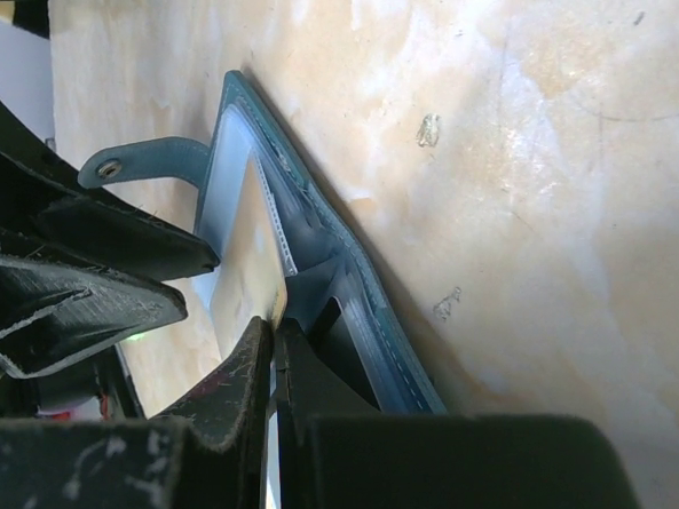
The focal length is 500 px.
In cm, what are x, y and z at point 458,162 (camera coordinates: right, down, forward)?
(2.4, -1.9, 10.4)

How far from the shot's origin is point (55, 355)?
190 mm

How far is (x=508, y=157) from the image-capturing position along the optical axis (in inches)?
3.75

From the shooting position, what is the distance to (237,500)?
2.13 inches

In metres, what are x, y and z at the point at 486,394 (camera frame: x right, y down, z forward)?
(0.031, 0.030, 0.108)

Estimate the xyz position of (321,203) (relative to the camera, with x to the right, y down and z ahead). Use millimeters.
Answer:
(-5, -14, 136)

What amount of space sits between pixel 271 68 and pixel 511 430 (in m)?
0.143

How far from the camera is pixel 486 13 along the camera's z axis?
0.094m

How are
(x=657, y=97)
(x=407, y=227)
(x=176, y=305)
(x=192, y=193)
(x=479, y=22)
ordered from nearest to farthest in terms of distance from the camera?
(x=657, y=97)
(x=479, y=22)
(x=407, y=227)
(x=176, y=305)
(x=192, y=193)

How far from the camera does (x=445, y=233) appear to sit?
11.0cm

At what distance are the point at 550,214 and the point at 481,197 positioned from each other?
0.048 feet

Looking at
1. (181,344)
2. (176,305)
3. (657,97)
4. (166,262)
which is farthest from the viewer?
(181,344)

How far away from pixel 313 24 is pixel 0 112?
0.139m

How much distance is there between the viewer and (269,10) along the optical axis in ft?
0.493

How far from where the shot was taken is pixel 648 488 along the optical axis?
0.085m

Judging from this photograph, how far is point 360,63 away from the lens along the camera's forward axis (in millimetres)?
123

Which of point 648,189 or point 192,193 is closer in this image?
point 648,189

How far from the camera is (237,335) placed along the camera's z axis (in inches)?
7.13

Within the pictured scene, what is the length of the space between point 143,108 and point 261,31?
0.449 ft

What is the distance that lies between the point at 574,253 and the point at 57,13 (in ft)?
1.617

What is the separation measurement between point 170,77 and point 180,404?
188 millimetres

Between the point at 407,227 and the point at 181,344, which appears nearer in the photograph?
the point at 407,227

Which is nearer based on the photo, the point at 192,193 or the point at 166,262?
the point at 166,262
